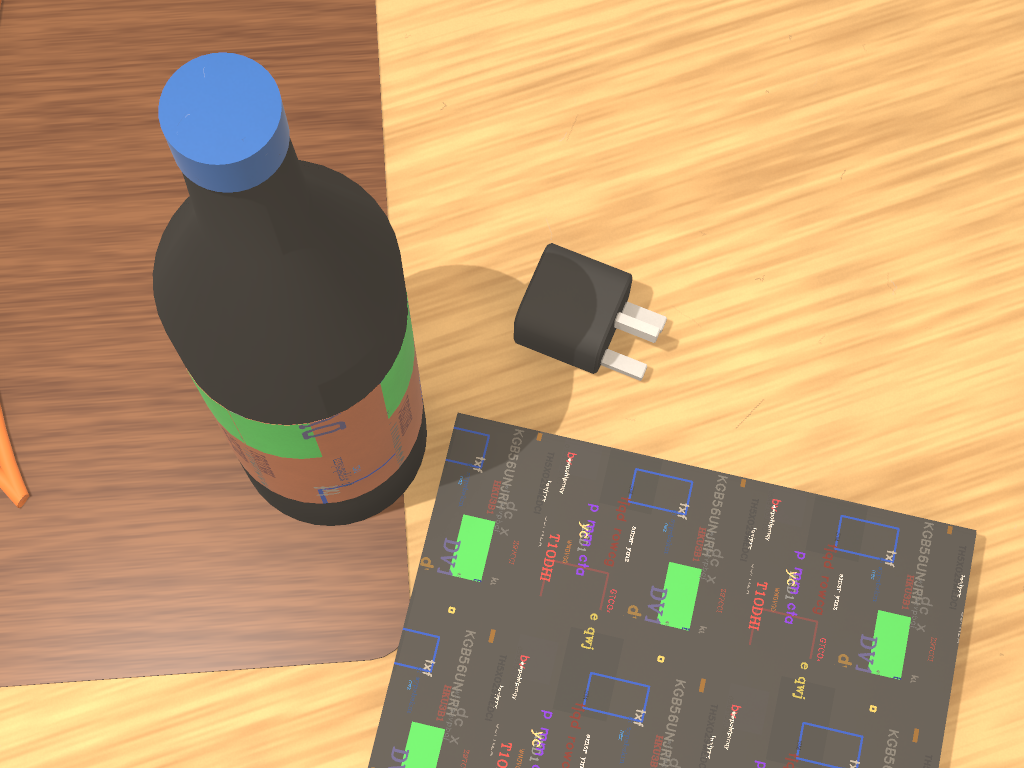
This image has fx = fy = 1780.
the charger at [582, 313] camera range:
70 cm
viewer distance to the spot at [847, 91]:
77 cm
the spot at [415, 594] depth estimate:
69 cm
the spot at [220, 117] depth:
43 cm
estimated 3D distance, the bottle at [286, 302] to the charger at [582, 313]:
22 cm
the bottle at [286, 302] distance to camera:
50 cm
